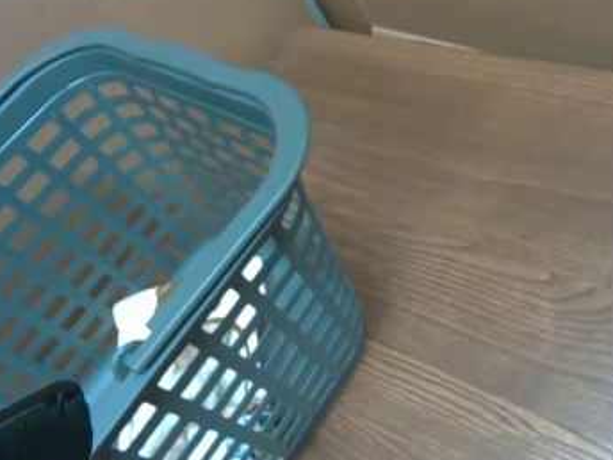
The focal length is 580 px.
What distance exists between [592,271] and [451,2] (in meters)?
0.394

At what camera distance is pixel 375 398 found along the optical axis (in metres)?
0.514

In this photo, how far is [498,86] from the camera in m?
0.644

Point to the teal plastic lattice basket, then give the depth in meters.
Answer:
(81, 229), 0.547 meters

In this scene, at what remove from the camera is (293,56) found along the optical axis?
0.823 m

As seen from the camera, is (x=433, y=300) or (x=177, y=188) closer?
(x=433, y=300)

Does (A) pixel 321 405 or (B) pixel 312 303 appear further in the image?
(A) pixel 321 405

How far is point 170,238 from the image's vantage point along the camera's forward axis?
609mm

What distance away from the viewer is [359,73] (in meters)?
0.748

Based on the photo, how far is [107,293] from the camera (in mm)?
587

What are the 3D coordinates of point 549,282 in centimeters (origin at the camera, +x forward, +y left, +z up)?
(50.2, -22.0, -4.8)

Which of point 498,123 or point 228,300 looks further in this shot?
point 498,123

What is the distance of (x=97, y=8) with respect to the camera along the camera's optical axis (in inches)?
25.44

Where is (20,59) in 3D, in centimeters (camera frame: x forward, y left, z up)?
(60.4, 27.8, 16.8)

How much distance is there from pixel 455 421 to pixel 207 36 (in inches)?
21.99

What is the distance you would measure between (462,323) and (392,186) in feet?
0.595

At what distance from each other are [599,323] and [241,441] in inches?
11.96

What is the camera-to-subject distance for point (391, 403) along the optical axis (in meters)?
0.506
